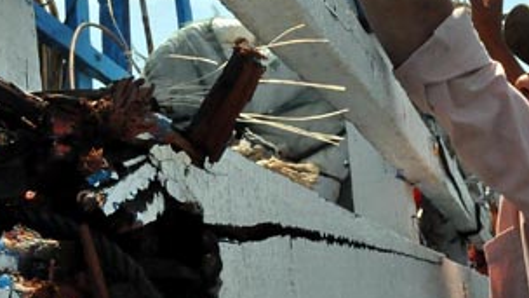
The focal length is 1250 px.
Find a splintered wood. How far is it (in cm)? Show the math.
Position in the image: (227, 100)
Opposite edges: (200, 150), (253, 47)
Size in pixels = √((253 - 200)² + (150 - 47)²) = 116 px
True size ≈ 16.0 cm
Depth = focal length × true size / size in pixels = 1250 × 16.0 / 116 = 172.4 cm
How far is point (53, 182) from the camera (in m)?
1.567
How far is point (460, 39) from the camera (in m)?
1.979
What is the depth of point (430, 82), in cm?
198.5
